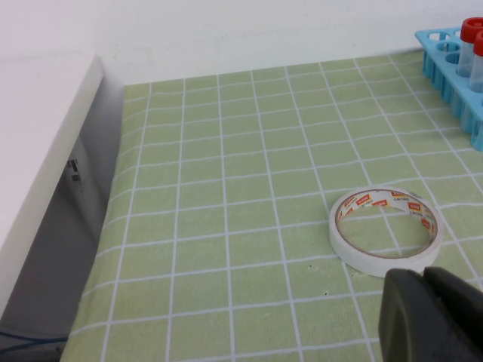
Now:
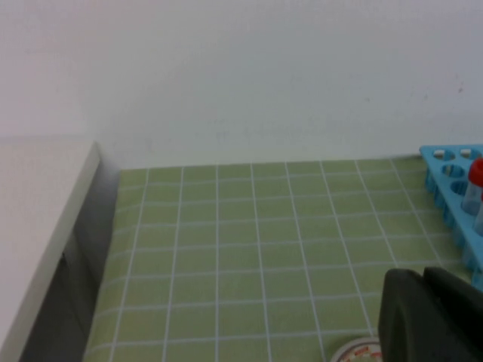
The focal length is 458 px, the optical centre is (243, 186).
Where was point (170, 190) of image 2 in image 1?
[173, 97]
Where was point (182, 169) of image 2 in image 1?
[183, 80]
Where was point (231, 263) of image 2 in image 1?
[235, 147]
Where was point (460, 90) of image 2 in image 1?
out of view
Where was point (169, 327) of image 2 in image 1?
[180, 198]
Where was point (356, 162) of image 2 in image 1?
[354, 60]
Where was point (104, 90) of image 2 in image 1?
out of view
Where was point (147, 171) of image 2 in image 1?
[150, 85]
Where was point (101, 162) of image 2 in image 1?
[104, 78]
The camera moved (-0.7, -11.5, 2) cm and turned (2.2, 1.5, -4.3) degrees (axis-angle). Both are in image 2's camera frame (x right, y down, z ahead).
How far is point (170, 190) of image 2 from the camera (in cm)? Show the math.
Same point in image 1: (173, 97)
Lens distortion: small
Corrected for the turn = (173, 97) rotated by (-2.2, -1.5, 4.3) degrees = (167, 109)
Shift in y = 109 - 190 = -81 px
Pixels from centre = 109 - 186 = -77 px
Depth = (focal length * move down - pixels from centre * move ahead) / shift = (458 * (-11.5) - (-77) * 2) / (-81) = (-5267 - (-154)) / (-81) = -5113 / (-81) = 63.1 cm
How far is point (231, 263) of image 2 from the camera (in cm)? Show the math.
Same point in image 1: (235, 147)
Lens distortion: small
Corrected for the turn = (235, 147) rotated by (-2.2, -1.5, 4.3) degrees = (225, 164)
Shift in y = 164 - 263 = -99 px
Pixels from centre = 164 - 186 = -22 px
Depth = (focal length * move down - pixels from centre * move ahead) / shift = (458 * (-11.5) - (-22) * 2) / (-99) = (-5267 - (-44)) / (-99) = -5223 / (-99) = 52.8 cm
